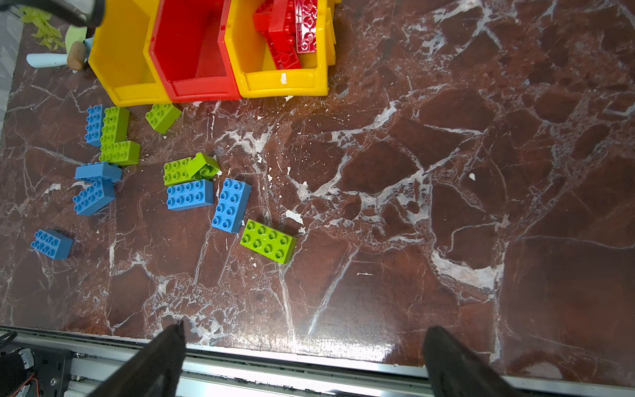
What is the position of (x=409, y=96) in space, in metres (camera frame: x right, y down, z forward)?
(0.109, -0.114, 0.301)

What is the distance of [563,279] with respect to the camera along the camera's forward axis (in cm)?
24.0

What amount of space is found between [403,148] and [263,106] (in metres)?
0.200

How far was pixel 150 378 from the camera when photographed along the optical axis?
0.070 m

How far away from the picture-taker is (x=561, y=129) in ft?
0.852

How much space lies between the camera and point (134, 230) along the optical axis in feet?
1.211

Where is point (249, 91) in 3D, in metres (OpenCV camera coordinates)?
(-0.091, -0.132, 0.315)

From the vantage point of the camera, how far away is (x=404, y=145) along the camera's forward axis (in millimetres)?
293

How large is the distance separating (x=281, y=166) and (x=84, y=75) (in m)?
0.492

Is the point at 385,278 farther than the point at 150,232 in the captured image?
No

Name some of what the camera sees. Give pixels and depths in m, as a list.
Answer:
- red bin [192,35]: 0.373 m

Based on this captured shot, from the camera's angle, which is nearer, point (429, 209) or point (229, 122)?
point (429, 209)

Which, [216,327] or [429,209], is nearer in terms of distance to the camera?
[429,209]

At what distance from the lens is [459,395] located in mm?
81

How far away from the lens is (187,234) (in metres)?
0.345

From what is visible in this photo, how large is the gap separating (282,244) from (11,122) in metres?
0.722

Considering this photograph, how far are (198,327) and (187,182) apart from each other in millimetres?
185

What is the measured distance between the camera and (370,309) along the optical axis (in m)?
0.272
